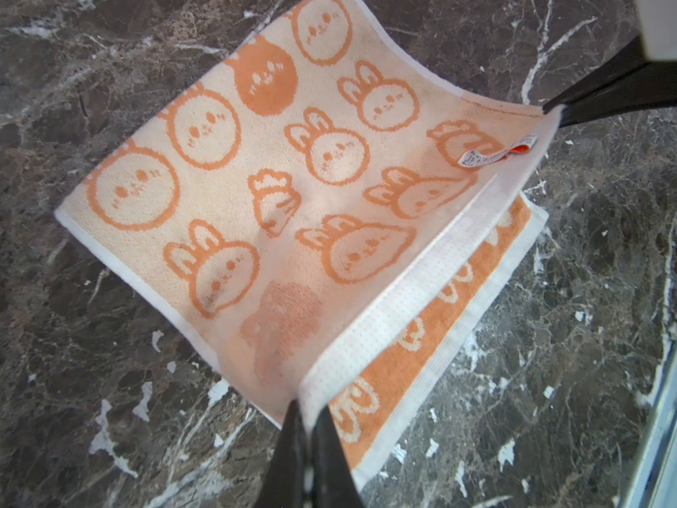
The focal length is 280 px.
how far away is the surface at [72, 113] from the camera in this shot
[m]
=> 0.178 m
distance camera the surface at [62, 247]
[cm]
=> 16.3 cm
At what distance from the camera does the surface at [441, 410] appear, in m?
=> 0.208 m
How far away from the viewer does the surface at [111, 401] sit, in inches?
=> 6.2 in
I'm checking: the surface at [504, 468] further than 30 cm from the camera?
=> No
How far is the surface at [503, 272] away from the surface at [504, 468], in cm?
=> 12.9 cm
